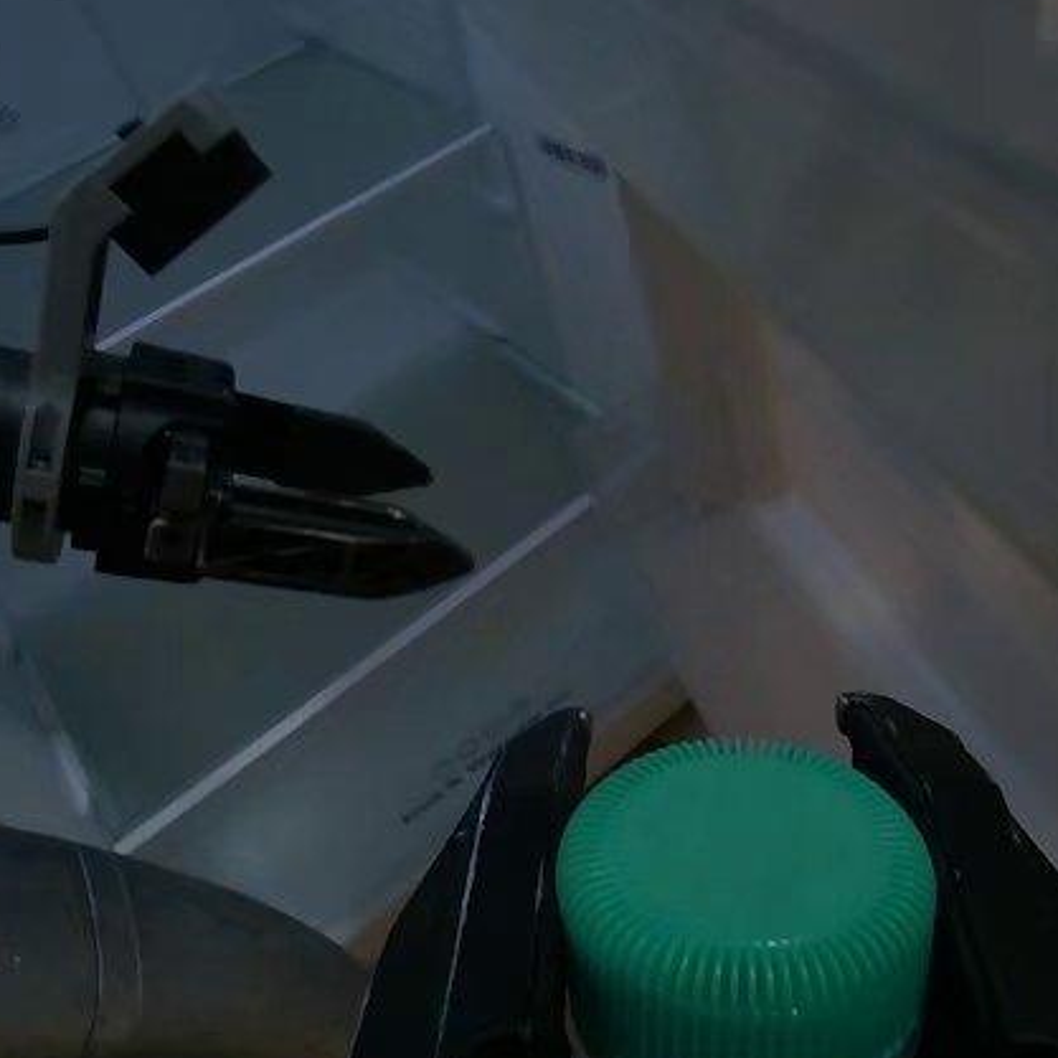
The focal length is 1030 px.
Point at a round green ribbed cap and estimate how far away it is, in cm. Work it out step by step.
Position in the image: (744, 886)
Endpoints: (567, 934), (929, 934)
Apparent span = 929 - 567 = 362 px
True span ≈ 2.5 cm
Depth = focal length * true span / apparent span = 1030 * 2.5 / 362 = 7.1 cm
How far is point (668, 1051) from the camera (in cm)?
6.7
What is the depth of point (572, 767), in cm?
9.2
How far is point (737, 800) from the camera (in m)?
0.078
